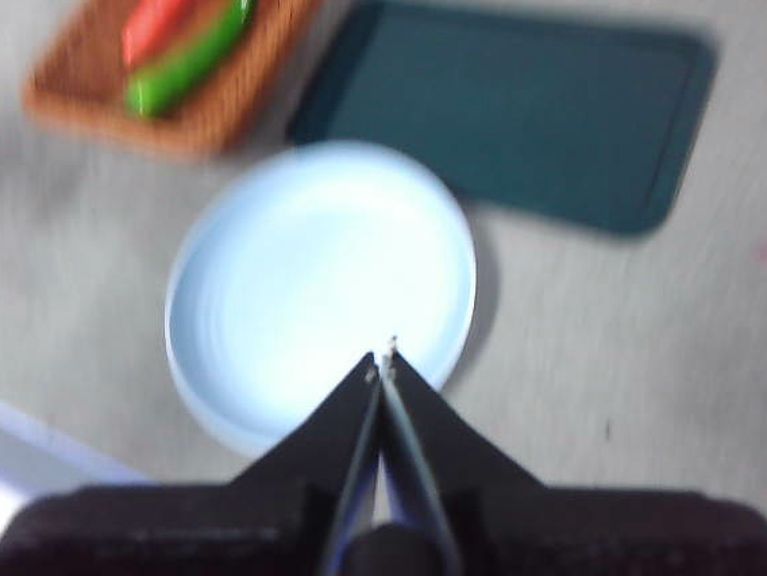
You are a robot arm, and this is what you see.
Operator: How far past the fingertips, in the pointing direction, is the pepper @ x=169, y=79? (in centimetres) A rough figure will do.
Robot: 37 centimetres
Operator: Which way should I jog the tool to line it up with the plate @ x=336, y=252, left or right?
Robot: left
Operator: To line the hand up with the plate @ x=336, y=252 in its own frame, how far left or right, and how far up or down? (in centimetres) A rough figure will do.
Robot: left by 3 centimetres; down by 8 centimetres
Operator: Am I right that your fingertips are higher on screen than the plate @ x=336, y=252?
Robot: no
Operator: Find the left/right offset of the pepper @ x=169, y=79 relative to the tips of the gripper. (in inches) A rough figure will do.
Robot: left by 6 inches
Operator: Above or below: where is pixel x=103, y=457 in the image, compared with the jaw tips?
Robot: below
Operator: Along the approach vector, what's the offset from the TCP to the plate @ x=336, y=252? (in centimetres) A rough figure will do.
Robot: 26 centimetres
